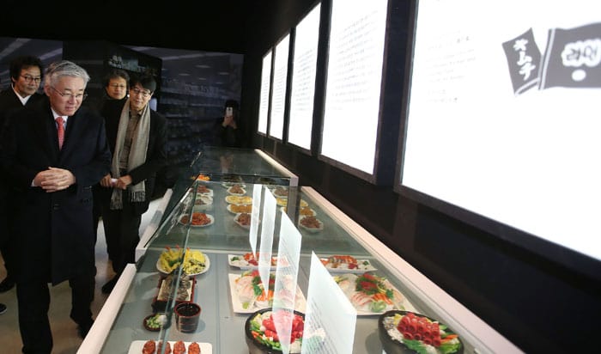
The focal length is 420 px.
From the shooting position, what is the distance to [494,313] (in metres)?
1.04

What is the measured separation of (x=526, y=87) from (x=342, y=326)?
62 centimetres

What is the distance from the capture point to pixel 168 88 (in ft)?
26.3

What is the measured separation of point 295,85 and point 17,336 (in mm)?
2535

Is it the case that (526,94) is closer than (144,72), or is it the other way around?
(526,94)

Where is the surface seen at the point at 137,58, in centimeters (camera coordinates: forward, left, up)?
(711, 273, 198)

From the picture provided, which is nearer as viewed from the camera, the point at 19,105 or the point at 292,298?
the point at 292,298

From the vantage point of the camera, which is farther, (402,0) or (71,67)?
(71,67)

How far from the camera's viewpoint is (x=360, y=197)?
199 centimetres

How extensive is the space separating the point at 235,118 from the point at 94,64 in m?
2.25

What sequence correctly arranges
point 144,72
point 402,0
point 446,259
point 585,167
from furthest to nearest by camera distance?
point 144,72 → point 402,0 → point 446,259 → point 585,167

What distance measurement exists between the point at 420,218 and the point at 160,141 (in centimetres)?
244

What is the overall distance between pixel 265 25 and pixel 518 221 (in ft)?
16.8

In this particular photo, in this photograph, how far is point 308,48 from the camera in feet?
9.46

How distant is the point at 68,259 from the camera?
92.9 inches

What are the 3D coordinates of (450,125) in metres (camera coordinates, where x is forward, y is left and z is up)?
(1.18, -0.42, 0.15)

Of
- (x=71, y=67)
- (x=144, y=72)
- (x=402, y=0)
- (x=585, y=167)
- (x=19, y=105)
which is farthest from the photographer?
(x=144, y=72)

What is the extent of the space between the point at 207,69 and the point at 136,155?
5259 millimetres

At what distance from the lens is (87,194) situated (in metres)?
2.43

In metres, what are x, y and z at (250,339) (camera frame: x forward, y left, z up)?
(1.03, 0.12, -0.40)

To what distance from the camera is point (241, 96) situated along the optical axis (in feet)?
26.9

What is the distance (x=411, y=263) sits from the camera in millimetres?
1470

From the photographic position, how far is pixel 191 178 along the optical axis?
8.05ft
